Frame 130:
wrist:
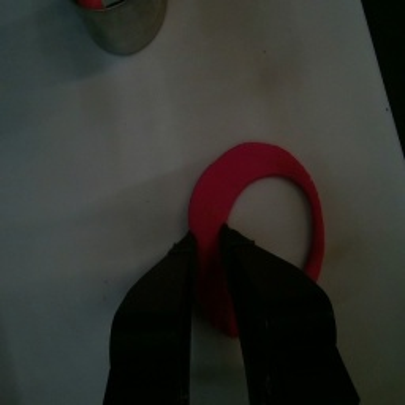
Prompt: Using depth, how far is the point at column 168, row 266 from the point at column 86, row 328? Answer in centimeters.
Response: ~8.1 cm

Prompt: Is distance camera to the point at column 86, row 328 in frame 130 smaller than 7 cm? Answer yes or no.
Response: no

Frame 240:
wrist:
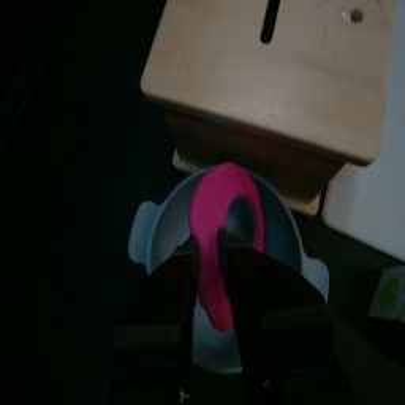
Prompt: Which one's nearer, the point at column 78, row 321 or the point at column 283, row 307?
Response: the point at column 283, row 307

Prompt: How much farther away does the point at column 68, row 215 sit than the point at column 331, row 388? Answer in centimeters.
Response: ~25.2 cm

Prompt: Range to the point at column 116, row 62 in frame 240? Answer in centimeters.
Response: ~34.8 cm

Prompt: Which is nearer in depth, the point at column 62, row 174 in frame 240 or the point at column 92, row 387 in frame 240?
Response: the point at column 92, row 387 in frame 240

